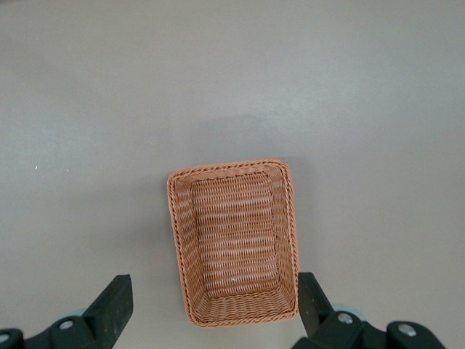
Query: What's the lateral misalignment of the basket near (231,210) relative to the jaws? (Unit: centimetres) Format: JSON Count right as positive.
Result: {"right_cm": 0.9}
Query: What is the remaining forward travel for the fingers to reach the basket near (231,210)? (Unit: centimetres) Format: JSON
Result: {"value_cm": 43.9}
